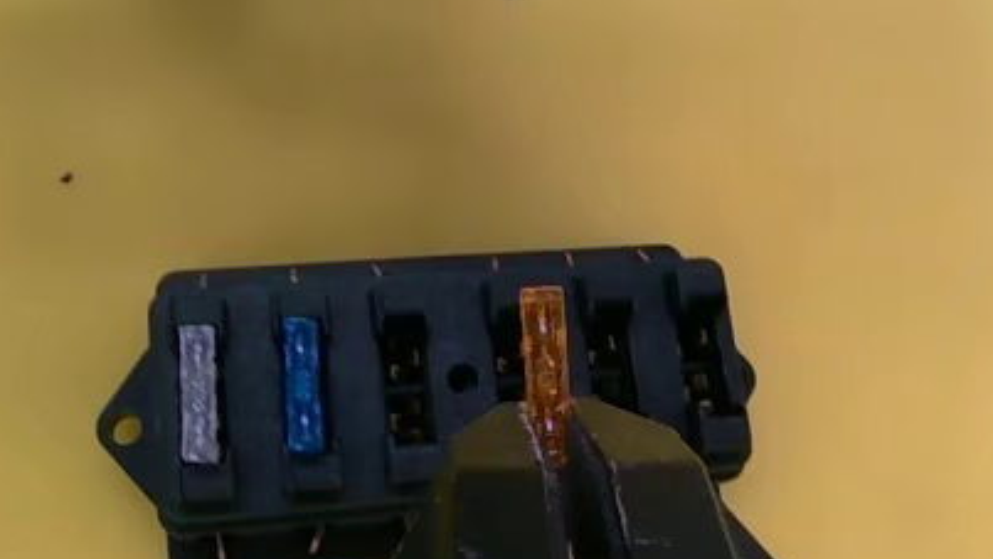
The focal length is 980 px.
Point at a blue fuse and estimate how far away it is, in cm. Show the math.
Position in the image: (304, 382)
Opposite edges: (299, 315), (307, 455)
Span in pixels = √((307 − 299)² + (455 − 315)²) = 140 px
Real span ≈ 2.1 cm
Depth = focal length × real span ÷ span in pixels = 980 × 2.1 ÷ 140 = 14.7 cm
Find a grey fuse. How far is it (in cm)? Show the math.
Position in the image: (195, 392)
Opposite edges: (196, 325), (201, 463)
Span in pixels = √((201 − 196)² + (463 − 325)²) = 138 px
Real span ≈ 2.0 cm
Depth = focal length × real span ÷ span in pixels = 980 × 2.0 ÷ 138 = 14.2 cm
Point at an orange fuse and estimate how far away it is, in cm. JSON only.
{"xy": [540, 336], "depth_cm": 10.9}
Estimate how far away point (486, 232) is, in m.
0.18
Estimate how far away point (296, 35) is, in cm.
18.3
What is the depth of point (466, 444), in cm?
8.3
